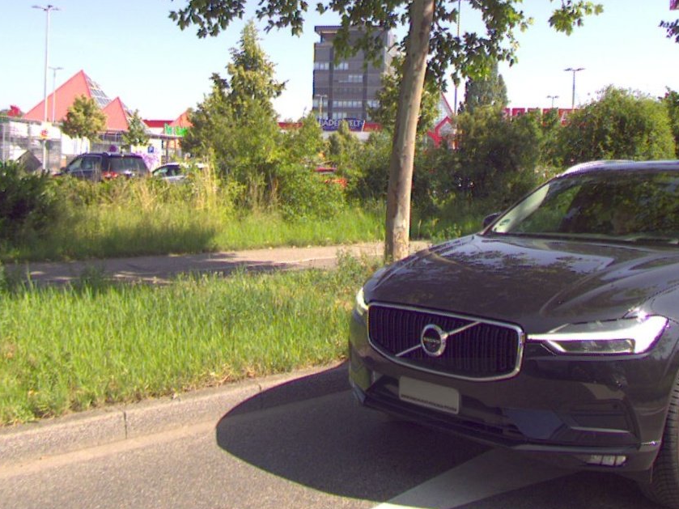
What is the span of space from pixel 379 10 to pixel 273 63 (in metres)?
15.1

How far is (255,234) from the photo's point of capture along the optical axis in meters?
15.6

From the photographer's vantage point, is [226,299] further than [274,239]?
No

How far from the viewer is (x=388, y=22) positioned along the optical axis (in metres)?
12.1

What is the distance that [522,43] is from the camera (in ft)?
35.0

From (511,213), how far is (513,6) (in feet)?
19.4

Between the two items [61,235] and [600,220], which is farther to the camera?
[61,235]

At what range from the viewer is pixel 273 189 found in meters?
18.4

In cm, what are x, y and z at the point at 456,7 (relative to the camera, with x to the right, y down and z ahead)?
(161, -329, 1110)

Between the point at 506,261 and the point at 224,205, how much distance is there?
12.8 m

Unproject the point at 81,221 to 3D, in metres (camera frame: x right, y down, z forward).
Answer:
(-4.63, -0.56, 14.05)

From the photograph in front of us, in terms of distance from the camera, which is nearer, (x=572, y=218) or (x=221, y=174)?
(x=572, y=218)

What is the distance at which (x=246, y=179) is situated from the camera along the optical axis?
1743cm

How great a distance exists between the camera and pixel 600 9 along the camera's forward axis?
10887 millimetres

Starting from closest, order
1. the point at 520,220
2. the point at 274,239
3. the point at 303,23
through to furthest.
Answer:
the point at 520,220, the point at 303,23, the point at 274,239

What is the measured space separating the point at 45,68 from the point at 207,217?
1879 inches

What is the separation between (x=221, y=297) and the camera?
251 inches

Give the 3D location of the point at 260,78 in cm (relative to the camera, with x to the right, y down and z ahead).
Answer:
(-260, -554, 2585)

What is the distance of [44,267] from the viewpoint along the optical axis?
37.9 ft

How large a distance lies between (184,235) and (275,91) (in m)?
12.1

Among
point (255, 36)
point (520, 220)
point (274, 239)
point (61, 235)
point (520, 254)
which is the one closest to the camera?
point (520, 254)

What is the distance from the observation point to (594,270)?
389 centimetres

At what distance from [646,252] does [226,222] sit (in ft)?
39.5
